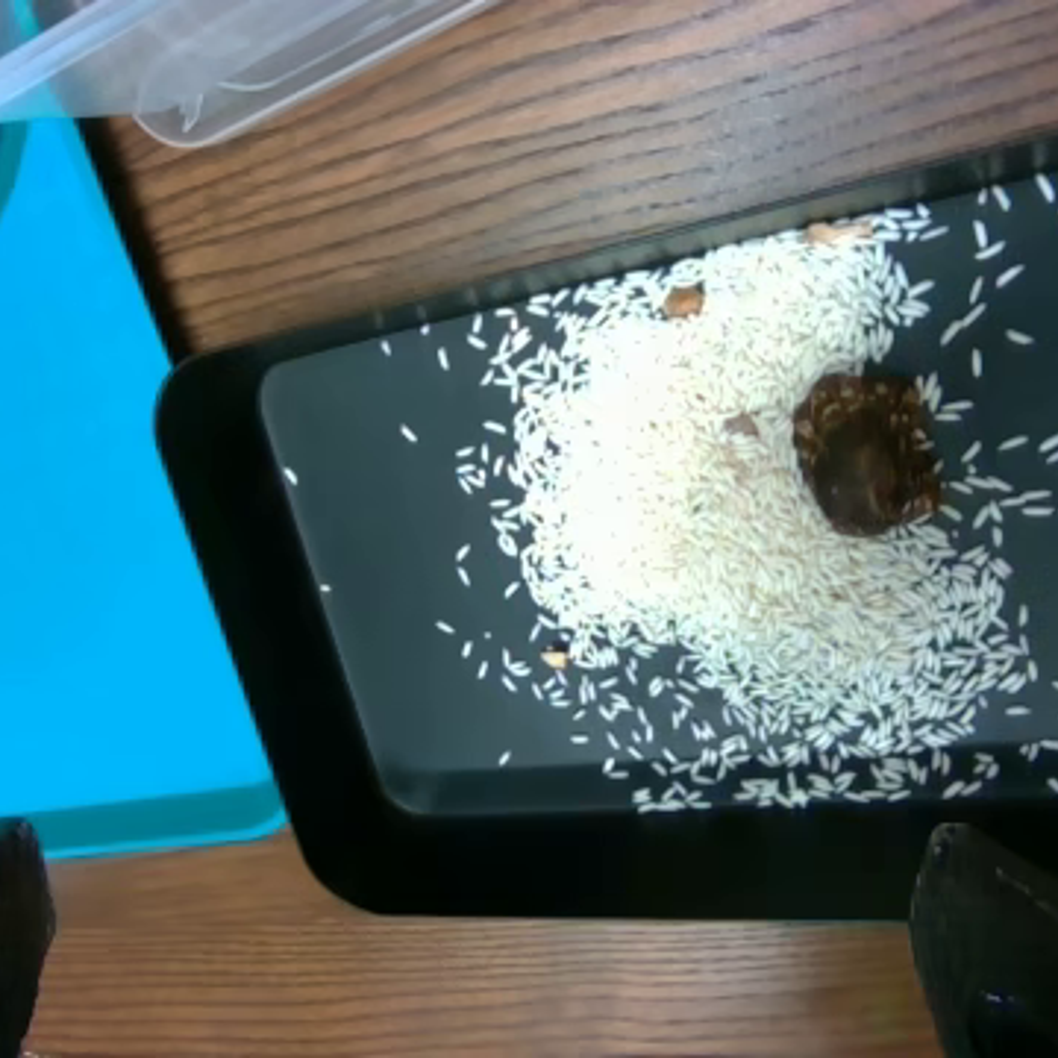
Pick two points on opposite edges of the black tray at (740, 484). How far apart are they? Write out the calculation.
True size ~ 19.3 cm
Endpoints: (734, 217), (751, 914)
Size in the image = sqrt((751 - 734)**2 + (914 - 217)**2) = 697 px
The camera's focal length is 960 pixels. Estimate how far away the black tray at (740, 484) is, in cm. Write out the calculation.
Depth = focal length * true size / size in the image = 960 * 19.3 / 697 = 26.6 cm
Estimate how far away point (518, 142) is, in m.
0.26
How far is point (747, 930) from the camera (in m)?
0.32
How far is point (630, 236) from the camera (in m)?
0.26
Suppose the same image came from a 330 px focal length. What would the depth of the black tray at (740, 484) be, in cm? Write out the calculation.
Depth = focal length * true size / size in the image = 330 * 19.3 / 697 = 9.1 cm
